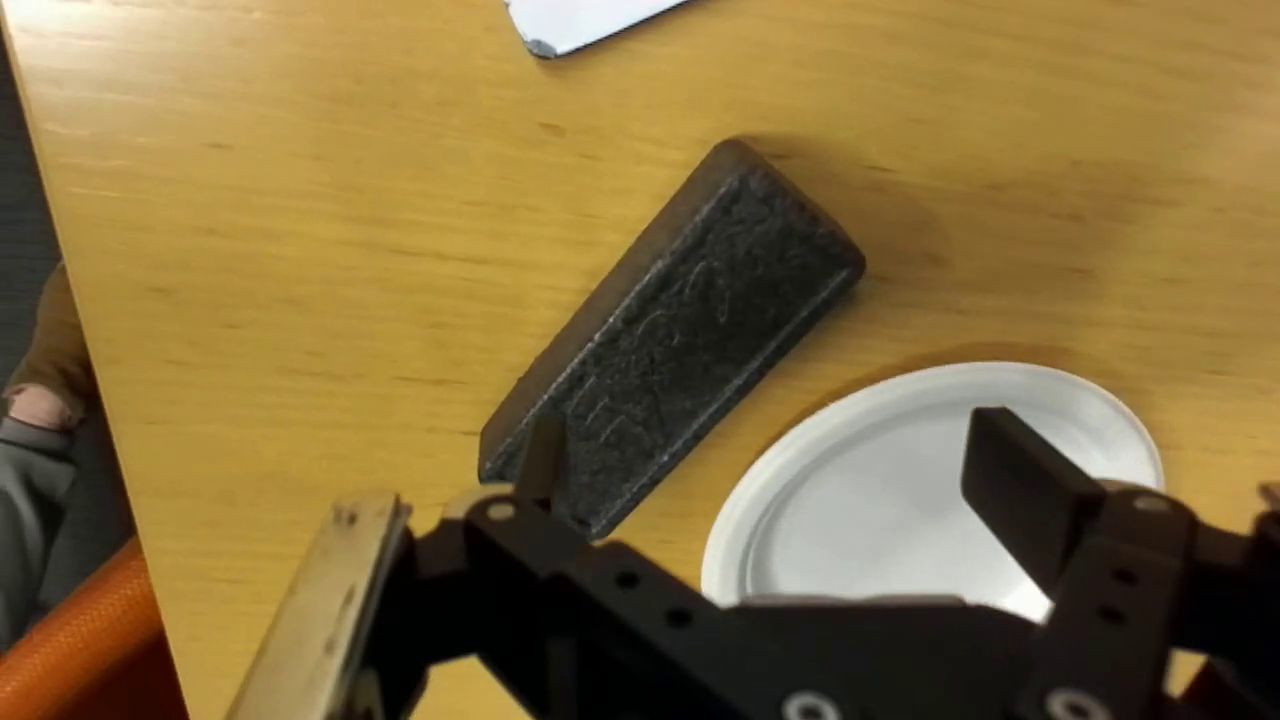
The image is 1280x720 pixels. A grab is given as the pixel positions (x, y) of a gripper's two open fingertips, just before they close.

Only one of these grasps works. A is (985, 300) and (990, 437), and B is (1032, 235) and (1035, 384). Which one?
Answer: A

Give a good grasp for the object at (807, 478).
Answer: [[885, 477], [1070, 335]]

